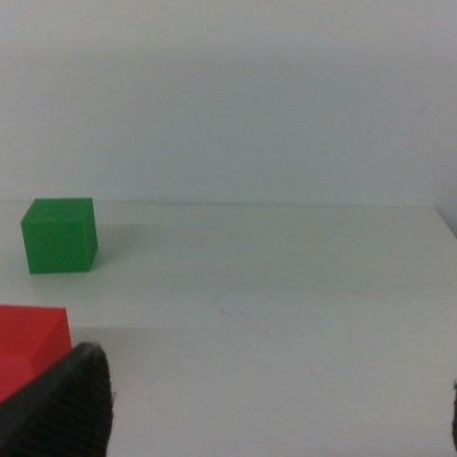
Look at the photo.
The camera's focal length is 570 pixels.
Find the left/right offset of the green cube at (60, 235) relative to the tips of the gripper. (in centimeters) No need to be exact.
left: 18
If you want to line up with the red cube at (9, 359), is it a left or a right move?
left
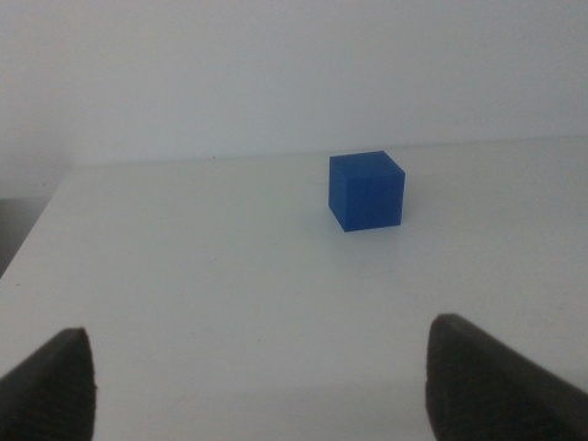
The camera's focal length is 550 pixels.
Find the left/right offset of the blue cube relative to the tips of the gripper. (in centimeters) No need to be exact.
right: 10
